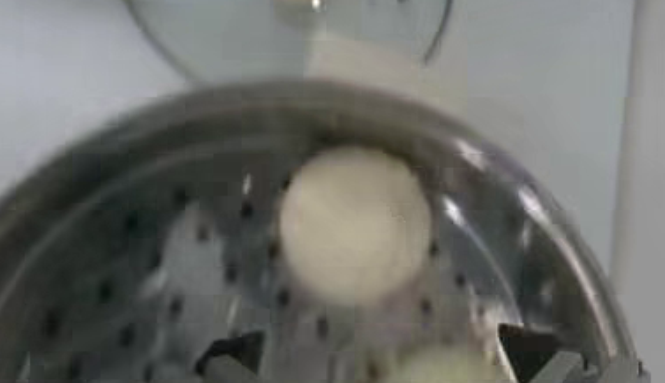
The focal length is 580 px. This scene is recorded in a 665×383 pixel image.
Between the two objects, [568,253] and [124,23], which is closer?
[568,253]

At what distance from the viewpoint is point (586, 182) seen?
0.52 m

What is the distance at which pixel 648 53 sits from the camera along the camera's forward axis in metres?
0.55

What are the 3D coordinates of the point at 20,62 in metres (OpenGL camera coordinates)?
(-0.218, 0.090, -0.417)

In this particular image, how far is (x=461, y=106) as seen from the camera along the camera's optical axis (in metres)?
0.50

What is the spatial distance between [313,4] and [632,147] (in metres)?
0.32

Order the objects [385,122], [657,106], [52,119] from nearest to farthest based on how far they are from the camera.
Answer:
[385,122] → [52,119] → [657,106]

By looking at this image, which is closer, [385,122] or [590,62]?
[385,122]

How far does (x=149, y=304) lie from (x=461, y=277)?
0.16 meters

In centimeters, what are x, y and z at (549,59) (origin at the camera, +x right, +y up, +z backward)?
(20.1, 12.2, -53.0)

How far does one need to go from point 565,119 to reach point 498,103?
69 millimetres

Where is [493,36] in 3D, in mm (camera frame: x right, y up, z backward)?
(144, 139, -518)

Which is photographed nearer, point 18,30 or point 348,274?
point 348,274

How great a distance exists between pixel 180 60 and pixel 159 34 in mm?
26

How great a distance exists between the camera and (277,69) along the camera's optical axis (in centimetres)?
46.1

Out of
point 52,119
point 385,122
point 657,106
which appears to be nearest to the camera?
point 385,122

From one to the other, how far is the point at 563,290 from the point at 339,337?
11.3 centimetres

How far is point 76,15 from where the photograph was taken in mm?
433

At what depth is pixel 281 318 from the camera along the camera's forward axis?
0.29 m

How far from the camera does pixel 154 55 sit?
1.444 feet

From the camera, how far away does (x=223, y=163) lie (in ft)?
0.93

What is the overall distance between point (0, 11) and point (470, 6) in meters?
0.37

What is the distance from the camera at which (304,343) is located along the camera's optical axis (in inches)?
11.52
